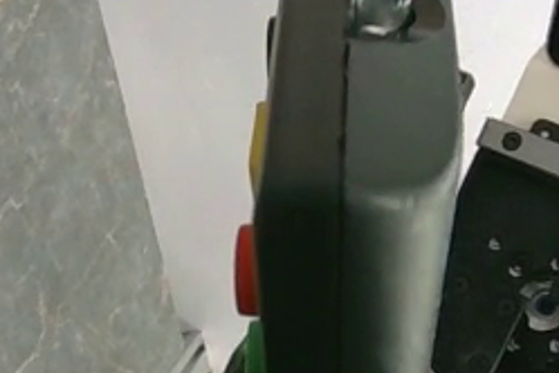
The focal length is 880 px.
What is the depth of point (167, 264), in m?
0.795
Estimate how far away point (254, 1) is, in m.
0.741
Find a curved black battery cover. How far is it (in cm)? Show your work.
Location: (364, 108)
Edges: (263, 324), (433, 340)
Apparent span = sqrt((433 - 263)^2 + (340 - 324)^2) = 171 px
Physical span ≈ 1.4 cm
Depth = focal length * physical span / apparent span = 880 * 1.4 / 171 = 7.2 cm
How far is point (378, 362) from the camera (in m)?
0.072
